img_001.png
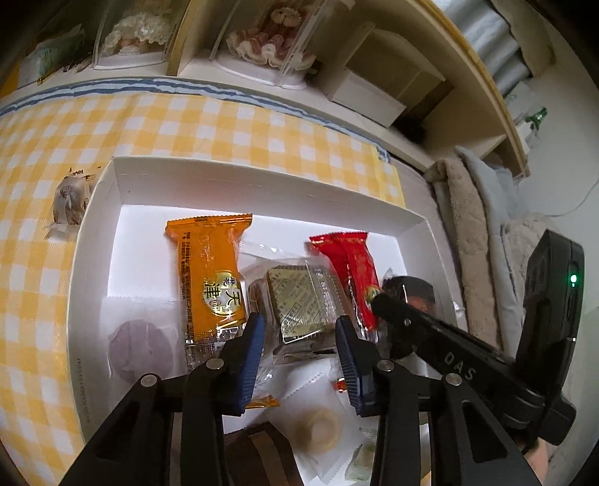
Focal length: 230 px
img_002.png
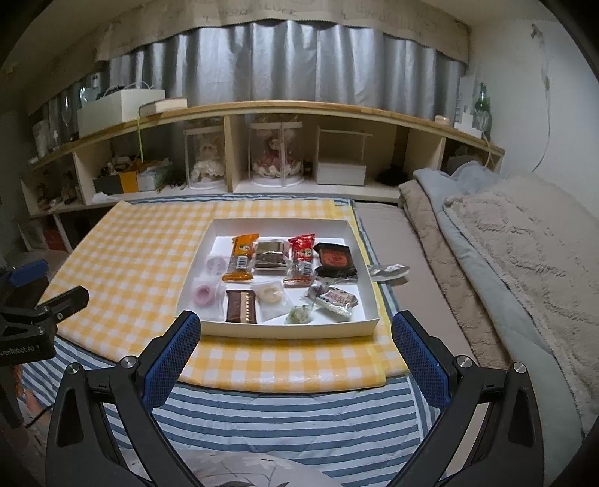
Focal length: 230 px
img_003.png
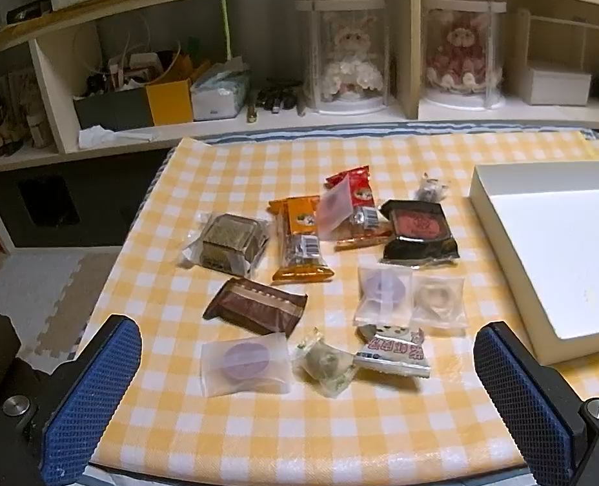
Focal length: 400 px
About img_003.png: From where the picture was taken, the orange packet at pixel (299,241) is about 47 centimeters away.
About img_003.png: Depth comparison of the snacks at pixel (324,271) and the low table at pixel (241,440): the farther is the snacks.
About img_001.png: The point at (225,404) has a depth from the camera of 6 centimeters.
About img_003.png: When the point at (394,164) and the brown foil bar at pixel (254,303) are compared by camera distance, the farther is the point at (394,164).
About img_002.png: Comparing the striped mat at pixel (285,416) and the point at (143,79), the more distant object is the point at (143,79).
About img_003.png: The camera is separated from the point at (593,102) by 77 centimeters.
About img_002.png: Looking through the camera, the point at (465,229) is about 42 centimeters away.
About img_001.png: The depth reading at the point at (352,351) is 9 centimeters.
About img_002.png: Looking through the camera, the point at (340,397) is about 25 centimeters away.
